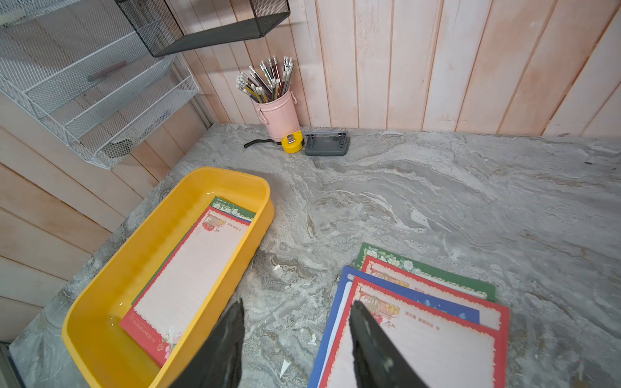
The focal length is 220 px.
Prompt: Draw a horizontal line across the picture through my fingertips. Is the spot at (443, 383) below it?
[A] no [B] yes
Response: B

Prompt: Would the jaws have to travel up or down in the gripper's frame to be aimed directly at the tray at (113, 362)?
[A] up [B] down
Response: B

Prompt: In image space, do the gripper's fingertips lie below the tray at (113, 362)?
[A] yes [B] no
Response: B

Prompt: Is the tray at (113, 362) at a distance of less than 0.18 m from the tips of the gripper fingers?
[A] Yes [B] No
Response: B

